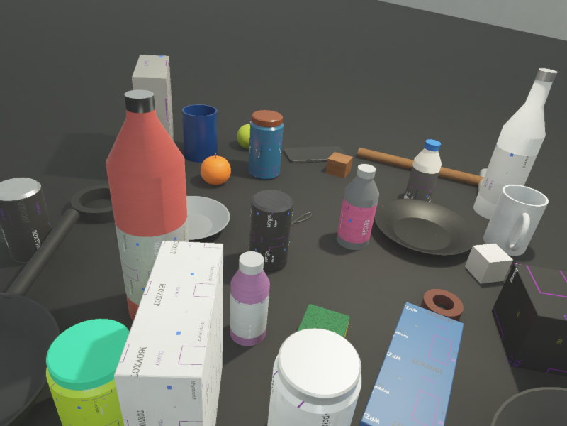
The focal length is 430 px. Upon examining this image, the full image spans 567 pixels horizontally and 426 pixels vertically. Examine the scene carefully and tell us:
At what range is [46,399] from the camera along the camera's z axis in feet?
1.61

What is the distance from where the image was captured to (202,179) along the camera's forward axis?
0.96 m

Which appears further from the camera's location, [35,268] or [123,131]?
[35,268]

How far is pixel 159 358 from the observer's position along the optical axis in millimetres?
318

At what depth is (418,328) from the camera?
53.5 centimetres

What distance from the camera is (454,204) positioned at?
948 mm

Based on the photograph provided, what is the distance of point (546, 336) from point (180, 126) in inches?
38.84

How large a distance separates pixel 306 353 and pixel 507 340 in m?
0.35

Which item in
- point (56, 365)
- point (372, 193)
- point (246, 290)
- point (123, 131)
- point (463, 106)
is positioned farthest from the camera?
point (463, 106)

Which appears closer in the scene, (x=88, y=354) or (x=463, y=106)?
(x=88, y=354)

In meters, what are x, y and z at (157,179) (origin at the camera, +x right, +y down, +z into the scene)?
(-0.138, -0.037, 0.472)

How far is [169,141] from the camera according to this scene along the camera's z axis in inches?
19.17

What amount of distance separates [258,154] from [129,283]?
46.3cm

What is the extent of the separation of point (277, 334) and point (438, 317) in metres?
0.21

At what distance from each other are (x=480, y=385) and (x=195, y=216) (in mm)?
544

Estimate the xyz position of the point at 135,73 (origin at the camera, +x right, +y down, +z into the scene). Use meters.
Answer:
(-0.282, -0.265, 0.817)

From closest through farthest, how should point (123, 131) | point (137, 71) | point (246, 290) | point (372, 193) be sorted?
point (123, 131)
point (246, 290)
point (372, 193)
point (137, 71)

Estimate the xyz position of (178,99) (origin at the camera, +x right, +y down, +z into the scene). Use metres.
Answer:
(-0.340, -0.365, 1.389)

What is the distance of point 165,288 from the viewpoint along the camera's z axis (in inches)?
14.99

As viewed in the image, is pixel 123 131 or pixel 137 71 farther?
pixel 137 71

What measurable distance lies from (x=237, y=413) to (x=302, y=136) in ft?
2.79

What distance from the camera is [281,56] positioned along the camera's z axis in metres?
2.02

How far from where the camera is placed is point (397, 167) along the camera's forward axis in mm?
1086
